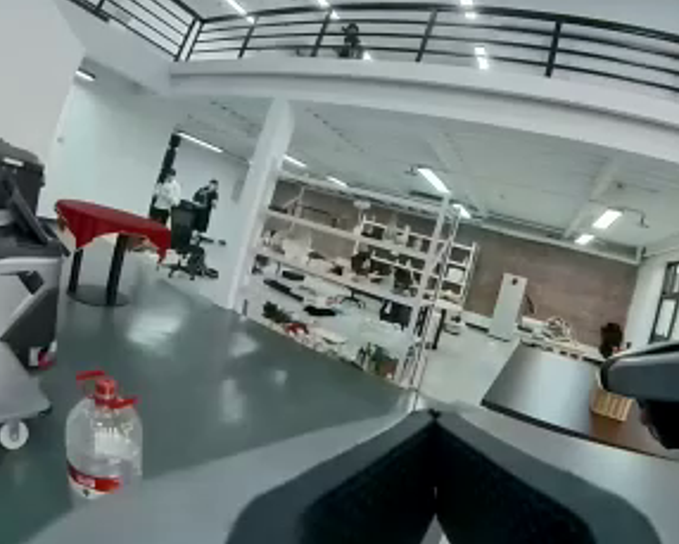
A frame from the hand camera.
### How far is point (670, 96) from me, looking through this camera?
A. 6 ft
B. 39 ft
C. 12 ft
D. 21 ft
A

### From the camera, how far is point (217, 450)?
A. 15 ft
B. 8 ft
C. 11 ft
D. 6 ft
D

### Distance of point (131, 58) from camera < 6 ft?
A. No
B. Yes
A

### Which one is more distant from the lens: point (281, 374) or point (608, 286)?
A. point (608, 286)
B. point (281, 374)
A

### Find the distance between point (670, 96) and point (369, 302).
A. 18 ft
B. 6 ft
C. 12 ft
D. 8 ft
A

